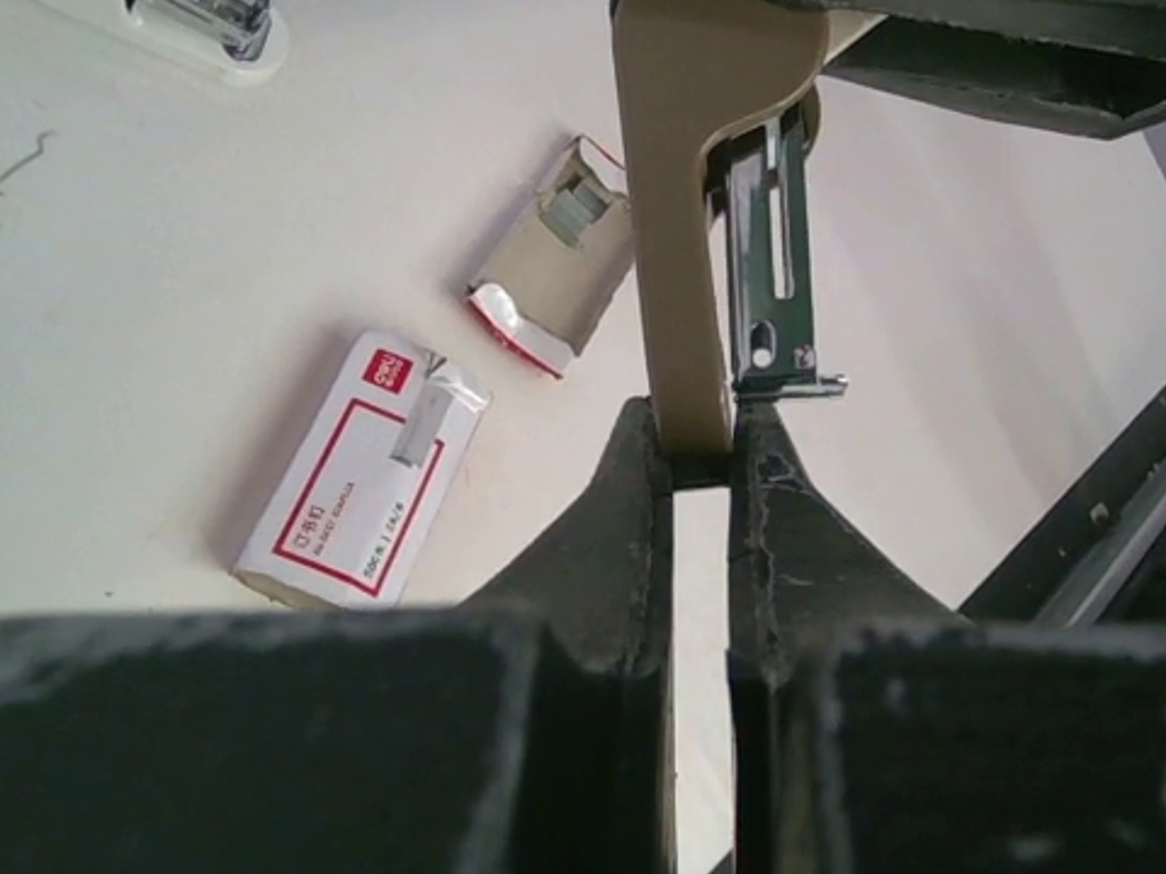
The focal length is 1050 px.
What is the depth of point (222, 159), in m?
0.272
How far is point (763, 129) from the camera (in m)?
0.133
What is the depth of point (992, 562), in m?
0.424
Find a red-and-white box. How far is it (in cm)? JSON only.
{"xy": [353, 508], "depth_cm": 24.7}
